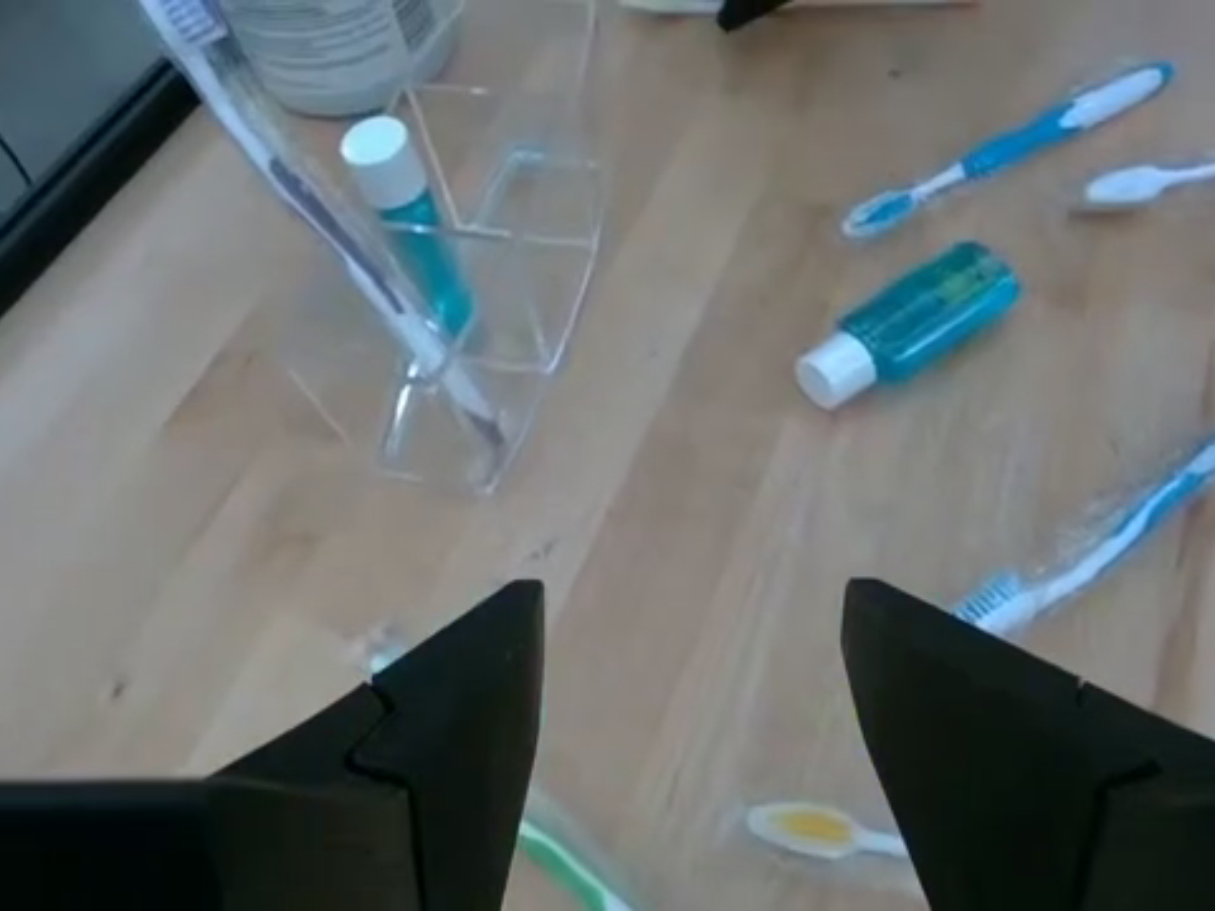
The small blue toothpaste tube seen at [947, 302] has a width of 0.034 m.
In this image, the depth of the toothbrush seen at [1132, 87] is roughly 0.365 m.
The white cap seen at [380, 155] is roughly 0.021 m across.
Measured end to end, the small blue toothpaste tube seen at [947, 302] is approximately 0.093 m.
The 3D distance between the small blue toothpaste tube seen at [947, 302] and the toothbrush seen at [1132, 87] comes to 0.164 m.
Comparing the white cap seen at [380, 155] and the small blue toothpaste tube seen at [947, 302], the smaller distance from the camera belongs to the white cap.
